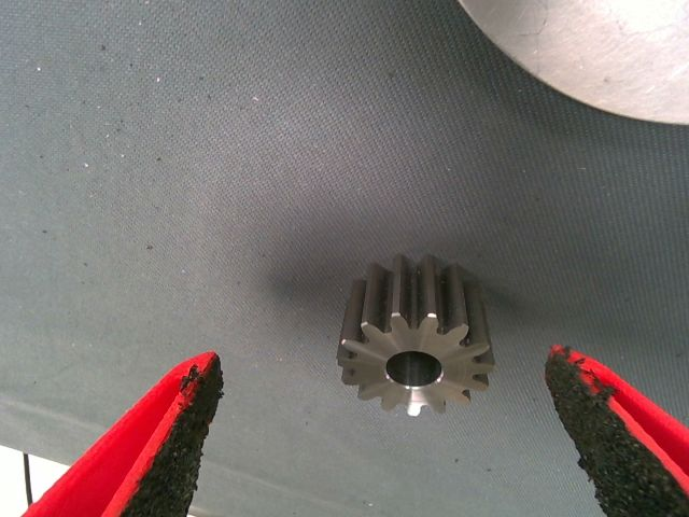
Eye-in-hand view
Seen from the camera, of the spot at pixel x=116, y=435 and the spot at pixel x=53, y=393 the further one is the spot at pixel x=53, y=393.
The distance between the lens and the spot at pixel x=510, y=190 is 10.3 cm.
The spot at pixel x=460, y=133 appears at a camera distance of 9.6 cm.
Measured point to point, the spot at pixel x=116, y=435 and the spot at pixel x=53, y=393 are 15.2 cm apart.
